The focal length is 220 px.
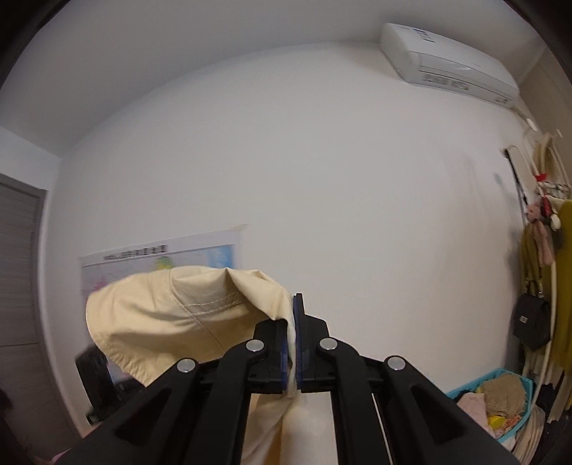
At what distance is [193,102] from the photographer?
777mm

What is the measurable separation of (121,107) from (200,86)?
0.75 m

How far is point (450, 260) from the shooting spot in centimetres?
49.3

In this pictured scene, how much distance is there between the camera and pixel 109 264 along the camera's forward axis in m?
0.72

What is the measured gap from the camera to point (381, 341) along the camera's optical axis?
50.1 cm

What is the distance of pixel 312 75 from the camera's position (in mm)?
684

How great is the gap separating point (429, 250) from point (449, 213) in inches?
5.45

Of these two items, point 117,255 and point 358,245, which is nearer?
point 358,245

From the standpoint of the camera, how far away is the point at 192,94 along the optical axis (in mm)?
790

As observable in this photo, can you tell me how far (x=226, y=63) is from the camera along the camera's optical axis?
0.80 metres

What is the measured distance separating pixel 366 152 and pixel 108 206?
1.09 m

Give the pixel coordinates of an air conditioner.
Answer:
[446,60]

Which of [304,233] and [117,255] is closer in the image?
[304,233]

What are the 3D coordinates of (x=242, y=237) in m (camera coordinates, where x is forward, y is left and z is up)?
(0.623, 0.123, 0.025)

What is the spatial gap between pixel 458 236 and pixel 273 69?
3.102ft

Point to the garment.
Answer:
(171, 322)

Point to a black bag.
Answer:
(532, 322)

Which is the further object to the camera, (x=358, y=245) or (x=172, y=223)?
(x=172, y=223)

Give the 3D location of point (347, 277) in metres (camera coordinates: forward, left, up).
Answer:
(0.552, -0.159, -0.080)

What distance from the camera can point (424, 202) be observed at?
1.758ft
